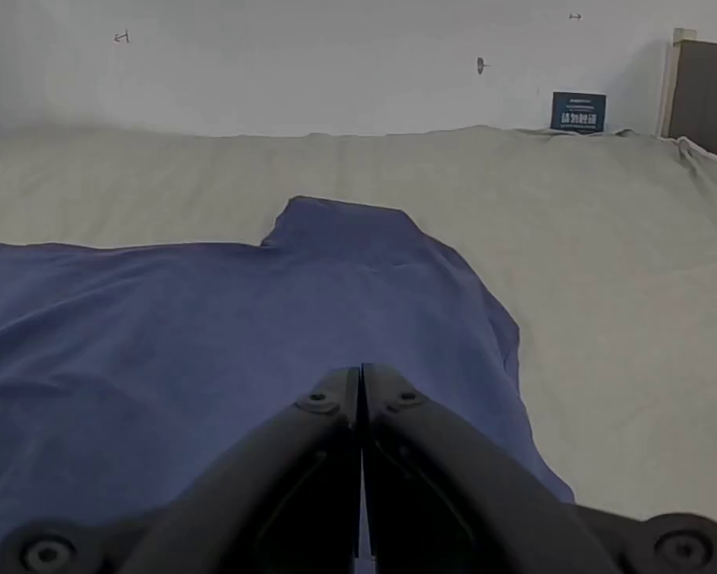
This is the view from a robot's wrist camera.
The depth of pixel (538, 416) is 32.8 cm.
The distance from the camera to pixel (105, 223) is 56.6 cm.
Pixel (565, 407) sits 33.2 cm from the camera.
